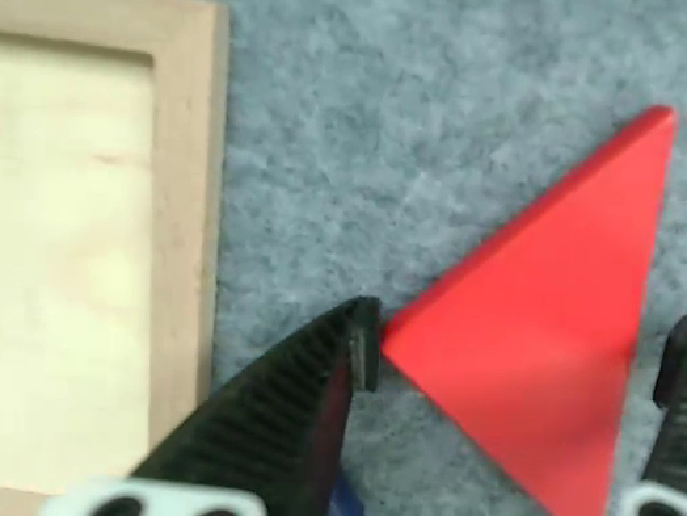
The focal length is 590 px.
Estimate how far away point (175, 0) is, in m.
0.096
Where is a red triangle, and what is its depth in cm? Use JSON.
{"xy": [519, 342], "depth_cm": 11.1}
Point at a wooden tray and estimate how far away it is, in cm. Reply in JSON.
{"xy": [105, 75], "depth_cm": 10.5}
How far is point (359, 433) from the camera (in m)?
0.130
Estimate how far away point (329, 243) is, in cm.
11.7
